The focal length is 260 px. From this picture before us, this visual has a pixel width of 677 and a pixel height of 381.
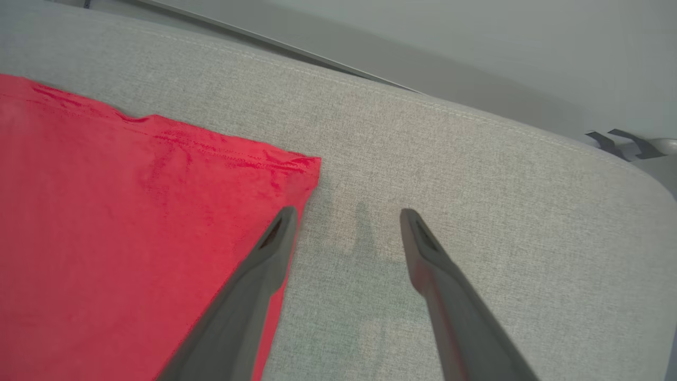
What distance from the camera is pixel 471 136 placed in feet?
0.71

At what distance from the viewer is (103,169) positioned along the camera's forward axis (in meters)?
0.17

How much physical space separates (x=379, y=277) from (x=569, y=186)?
0.19 metres

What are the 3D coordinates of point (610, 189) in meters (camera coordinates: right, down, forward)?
(0.250, 0.000, 0.228)

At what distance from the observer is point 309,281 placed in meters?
0.19

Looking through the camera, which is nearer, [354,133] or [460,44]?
[354,133]

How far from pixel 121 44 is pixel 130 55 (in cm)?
1.6

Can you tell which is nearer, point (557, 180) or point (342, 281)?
point (342, 281)

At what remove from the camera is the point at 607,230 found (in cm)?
21.9

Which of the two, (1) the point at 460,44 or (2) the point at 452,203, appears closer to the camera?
(2) the point at 452,203

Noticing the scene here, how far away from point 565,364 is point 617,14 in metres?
0.31

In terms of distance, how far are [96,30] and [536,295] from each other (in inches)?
16.49

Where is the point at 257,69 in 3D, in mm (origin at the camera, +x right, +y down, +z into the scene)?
(-65, -98, 209)

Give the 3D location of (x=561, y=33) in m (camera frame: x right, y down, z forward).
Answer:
(0.231, -0.162, 0.257)

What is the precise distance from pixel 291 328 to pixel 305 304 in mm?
20

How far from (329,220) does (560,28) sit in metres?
0.30

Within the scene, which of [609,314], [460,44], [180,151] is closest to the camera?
[180,151]

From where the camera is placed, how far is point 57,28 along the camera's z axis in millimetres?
202

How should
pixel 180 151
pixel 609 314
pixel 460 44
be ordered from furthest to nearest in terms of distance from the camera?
pixel 460 44 > pixel 609 314 > pixel 180 151

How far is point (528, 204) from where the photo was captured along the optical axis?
0.698 feet

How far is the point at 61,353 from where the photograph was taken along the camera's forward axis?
0.14m

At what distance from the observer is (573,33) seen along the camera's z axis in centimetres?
25.1

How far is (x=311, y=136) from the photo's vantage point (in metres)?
0.20
